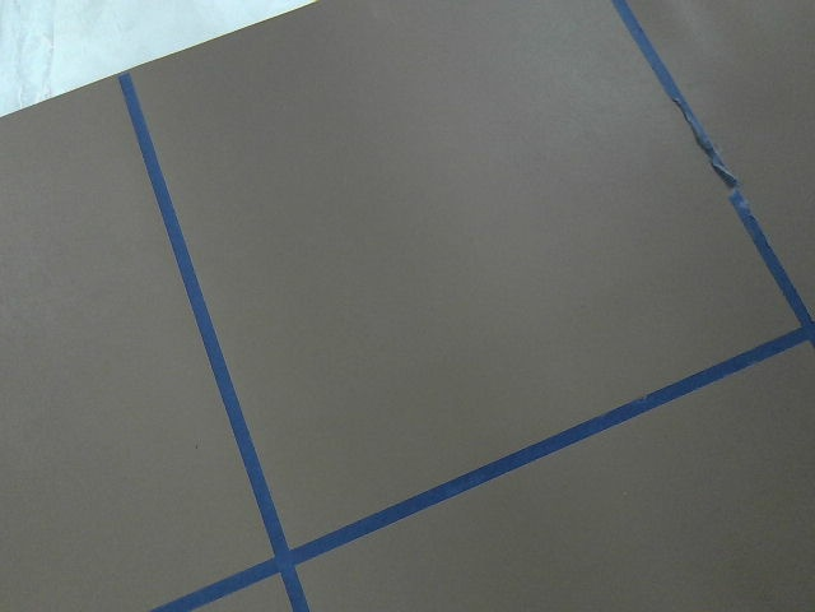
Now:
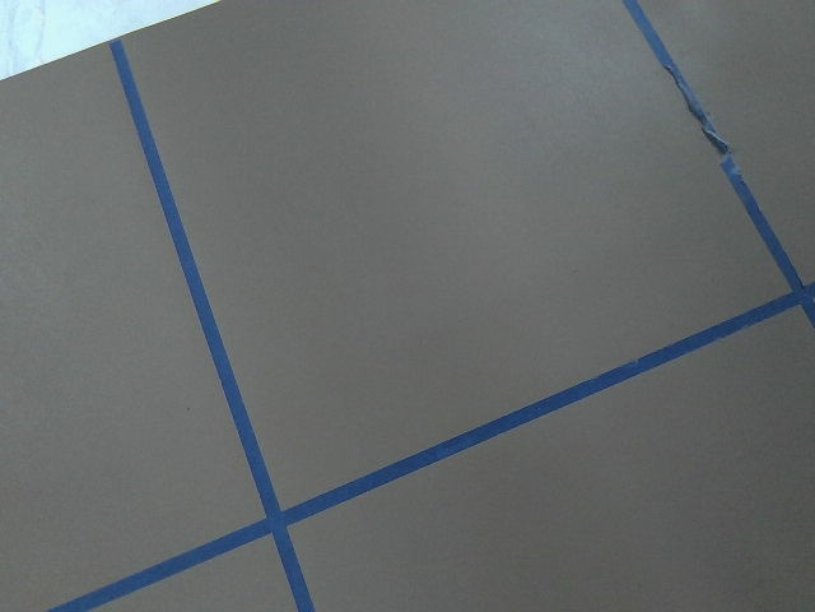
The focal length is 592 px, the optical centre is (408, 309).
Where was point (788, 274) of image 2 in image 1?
[798, 310]
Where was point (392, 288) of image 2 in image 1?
[400, 324]
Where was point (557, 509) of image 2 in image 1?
[566, 548]
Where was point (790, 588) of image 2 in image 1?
out of view
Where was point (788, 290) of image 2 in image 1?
[798, 325]
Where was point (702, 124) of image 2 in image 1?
[710, 157]
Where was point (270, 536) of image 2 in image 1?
[278, 576]
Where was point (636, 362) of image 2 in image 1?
[645, 399]
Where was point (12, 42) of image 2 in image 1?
[19, 71]
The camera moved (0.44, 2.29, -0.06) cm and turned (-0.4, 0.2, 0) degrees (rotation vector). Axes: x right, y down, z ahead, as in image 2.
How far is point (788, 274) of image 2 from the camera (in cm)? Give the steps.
Match in image 1: (798, 310)
Lens distortion: small
Without the rotation = (798, 310) rotated by (0.4, -0.2, 0) degrees = (795, 306)
Shift in y = 306 - 274 = 32 px
Pixels from centre = 306 - 309 = -3 px
Depth = (focal length * move down - pixels from centre * move ahead) / shift = (592 * 2.29 - (-3) * (-0.06)) / 32 = (1355.68 - 0.18) / 32 = 1355.5 / 32 = 42.4 cm
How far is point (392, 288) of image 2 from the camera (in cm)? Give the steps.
Match in image 1: (400, 324)
Lens distortion: small
Without the rotation = (400, 324) rotated by (0.4, -0.2, 0) degrees = (398, 320)
Shift in y = 320 - 288 = 32 px
Pixels from centre = 320 - 309 = 11 px
Depth = (focal length * move down - pixels from centre * move ahead) / shift = (592 * 2.29 - 11 * (-0.06)) / 32 = (1355.68 - (-0.66)) / 32 = 1356.34 / 32 = 42.4 cm
